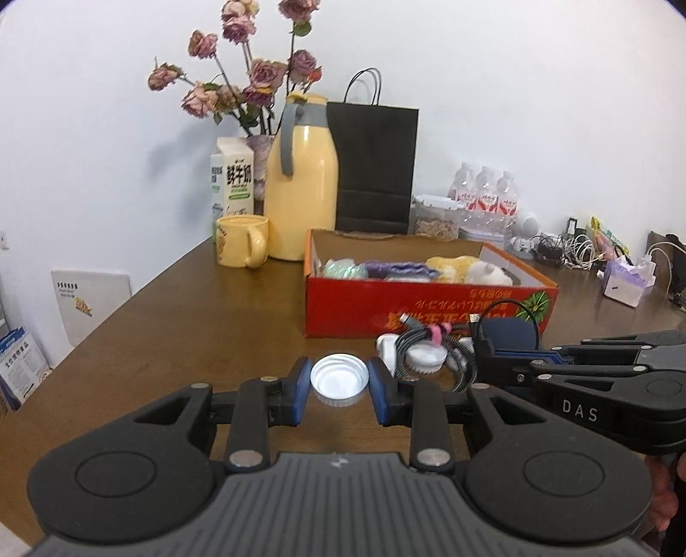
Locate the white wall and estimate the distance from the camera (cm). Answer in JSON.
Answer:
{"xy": [515, 86], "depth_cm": 66.3}

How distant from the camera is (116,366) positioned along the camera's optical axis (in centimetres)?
25.7

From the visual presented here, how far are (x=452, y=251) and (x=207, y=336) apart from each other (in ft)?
1.425

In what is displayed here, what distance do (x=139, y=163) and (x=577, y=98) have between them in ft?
4.375

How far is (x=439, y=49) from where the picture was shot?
0.636 metres

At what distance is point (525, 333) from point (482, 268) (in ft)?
0.516

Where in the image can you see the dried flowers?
(240,90)

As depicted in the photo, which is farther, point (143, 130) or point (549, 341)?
point (143, 130)

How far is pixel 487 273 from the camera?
16.16 inches

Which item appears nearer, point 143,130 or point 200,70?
point 200,70

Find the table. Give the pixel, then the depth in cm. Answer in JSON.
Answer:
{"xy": [180, 326], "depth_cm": 34.2}

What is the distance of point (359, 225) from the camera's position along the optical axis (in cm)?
70.9

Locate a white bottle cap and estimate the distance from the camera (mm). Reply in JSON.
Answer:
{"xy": [339, 379], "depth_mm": 136}

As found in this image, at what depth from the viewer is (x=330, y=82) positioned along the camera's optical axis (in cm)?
68.0

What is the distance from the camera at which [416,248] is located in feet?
1.800

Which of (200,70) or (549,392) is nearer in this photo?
(549,392)

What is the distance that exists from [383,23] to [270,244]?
0.645 meters

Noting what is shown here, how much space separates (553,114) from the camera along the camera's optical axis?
684 mm

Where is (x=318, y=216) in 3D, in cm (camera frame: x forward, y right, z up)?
(57.3, -4.1, 12.7)

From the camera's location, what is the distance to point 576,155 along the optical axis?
726 mm

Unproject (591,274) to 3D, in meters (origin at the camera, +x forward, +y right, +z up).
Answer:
(0.698, 0.708, 0.034)
